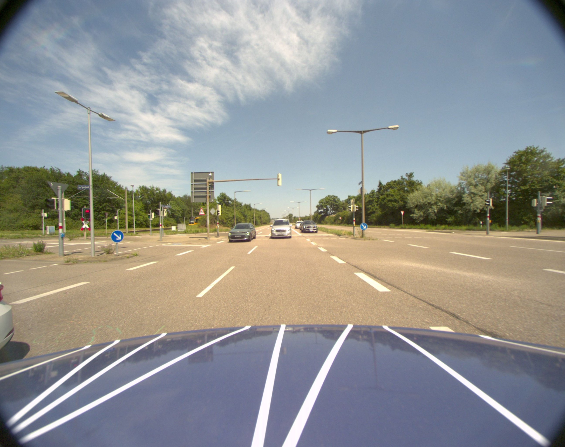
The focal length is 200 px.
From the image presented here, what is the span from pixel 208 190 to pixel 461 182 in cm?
3470

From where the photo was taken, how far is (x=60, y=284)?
19.5ft

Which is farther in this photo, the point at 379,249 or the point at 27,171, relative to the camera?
the point at 27,171

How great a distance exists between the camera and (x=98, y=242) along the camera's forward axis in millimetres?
18161

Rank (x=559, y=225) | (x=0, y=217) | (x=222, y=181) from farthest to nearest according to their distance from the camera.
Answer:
1. (x=0, y=217)
2. (x=559, y=225)
3. (x=222, y=181)

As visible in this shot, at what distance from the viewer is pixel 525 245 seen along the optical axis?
33.5ft

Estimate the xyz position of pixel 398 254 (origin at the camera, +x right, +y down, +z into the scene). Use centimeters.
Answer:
(513, 130, 884)

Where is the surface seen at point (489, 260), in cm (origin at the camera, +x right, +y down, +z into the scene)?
(751, 127, 723)

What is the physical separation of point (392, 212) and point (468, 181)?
15.0 m

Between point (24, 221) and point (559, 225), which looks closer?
point (559, 225)

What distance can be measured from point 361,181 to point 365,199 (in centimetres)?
3680

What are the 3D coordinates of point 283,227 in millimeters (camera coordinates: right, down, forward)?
(-12, 175, 18503)

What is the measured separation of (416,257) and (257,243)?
10.8 m

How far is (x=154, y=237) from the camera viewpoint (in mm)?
24622

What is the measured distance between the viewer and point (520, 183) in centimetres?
2444

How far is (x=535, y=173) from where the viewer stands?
898 inches

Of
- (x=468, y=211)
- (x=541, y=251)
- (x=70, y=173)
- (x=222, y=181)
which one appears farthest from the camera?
(x=70, y=173)

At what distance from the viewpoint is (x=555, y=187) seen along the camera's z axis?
2226cm

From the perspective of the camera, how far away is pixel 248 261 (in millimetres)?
8633

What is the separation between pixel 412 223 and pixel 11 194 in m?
84.2

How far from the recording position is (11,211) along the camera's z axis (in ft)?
120

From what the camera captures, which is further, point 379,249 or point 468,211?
point 468,211

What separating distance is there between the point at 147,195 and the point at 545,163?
82624 millimetres
